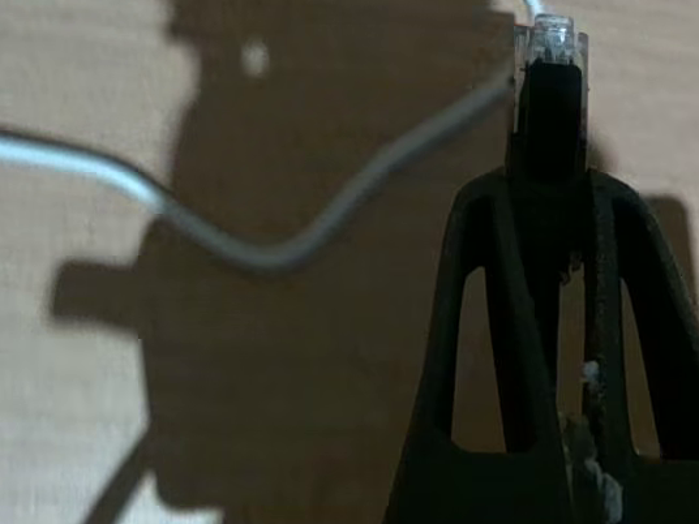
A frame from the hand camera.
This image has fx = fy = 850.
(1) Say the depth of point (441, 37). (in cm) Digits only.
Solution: 18.3
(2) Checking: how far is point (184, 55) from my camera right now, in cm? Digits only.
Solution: 18.0
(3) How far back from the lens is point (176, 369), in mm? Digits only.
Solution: 174
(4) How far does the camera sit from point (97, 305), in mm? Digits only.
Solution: 176
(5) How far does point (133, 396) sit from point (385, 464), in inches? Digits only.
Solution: 2.0
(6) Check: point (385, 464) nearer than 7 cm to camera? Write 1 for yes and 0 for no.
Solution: 0
